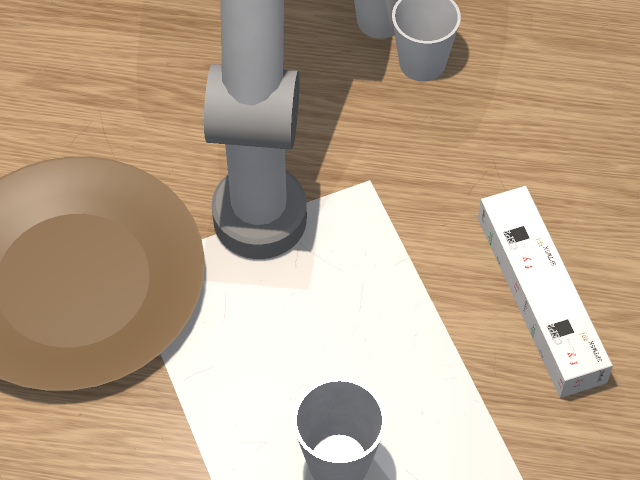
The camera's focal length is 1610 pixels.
- true distance the spot at pixel (356,322) to the box @ (544,292): 0.17 metres
- true distance the plate @ (91,272) to the spot at pixel (142,138): 0.16 metres
- true distance the cup @ (424,27) to the spot at pixel (385,245): 0.24 metres
